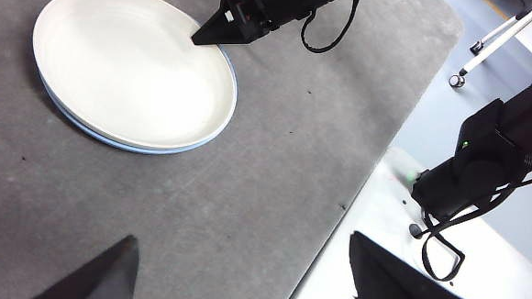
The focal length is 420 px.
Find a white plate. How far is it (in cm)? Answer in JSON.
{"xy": [121, 64], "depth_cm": 44.1}
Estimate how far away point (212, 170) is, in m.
0.431
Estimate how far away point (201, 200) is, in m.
0.408
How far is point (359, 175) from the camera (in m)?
0.519
